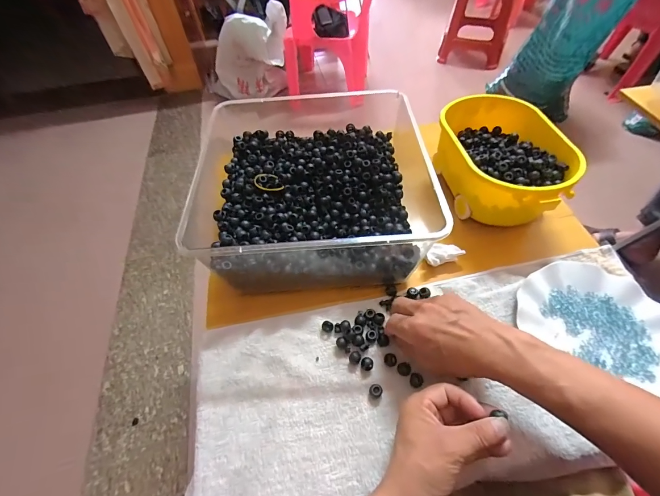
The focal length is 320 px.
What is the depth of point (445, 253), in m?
0.455
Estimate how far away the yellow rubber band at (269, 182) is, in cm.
47.7
